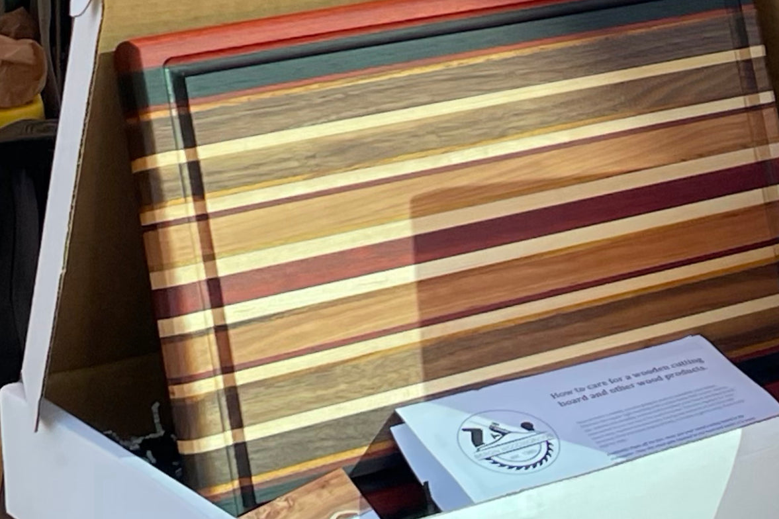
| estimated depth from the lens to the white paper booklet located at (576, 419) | 104.4 cm |
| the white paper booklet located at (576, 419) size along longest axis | 21.3 cm |
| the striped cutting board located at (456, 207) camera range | 105.7 cm |
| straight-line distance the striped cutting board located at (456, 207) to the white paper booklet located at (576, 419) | 14.6 cm |
